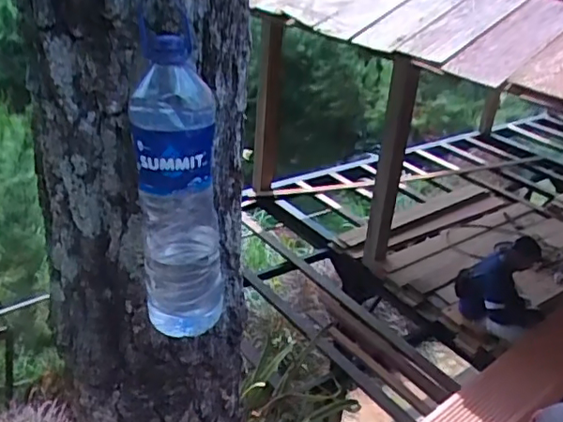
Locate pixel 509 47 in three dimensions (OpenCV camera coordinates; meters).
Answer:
(0.295, -0.211, 0.744)

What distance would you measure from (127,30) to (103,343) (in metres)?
0.370

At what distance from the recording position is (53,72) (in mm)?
576

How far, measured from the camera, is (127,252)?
0.661m

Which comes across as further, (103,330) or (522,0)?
(522,0)

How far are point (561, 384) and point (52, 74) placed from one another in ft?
2.221

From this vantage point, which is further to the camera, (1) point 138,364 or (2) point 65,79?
(1) point 138,364

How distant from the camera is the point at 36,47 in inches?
22.92

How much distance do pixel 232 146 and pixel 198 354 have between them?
273 mm

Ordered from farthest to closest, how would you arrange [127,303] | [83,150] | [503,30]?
[503,30] → [127,303] → [83,150]

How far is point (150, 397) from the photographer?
76.3 centimetres

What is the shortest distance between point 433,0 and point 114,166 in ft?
1.949

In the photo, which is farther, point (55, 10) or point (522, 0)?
point (522, 0)

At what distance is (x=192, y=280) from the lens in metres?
0.620

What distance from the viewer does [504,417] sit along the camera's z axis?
0.657 meters

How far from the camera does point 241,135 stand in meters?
0.710

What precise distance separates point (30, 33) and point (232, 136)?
239 mm

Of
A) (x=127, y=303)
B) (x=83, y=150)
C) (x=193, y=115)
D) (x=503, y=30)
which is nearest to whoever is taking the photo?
(x=193, y=115)

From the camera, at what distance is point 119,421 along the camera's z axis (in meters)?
0.773

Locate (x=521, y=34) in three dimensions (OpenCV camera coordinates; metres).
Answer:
(0.318, -0.234, 0.764)

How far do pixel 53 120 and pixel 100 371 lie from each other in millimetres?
309

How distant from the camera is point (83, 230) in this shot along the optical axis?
0.655 metres

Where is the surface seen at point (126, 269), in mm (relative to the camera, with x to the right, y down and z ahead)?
(-180, 68, 670)
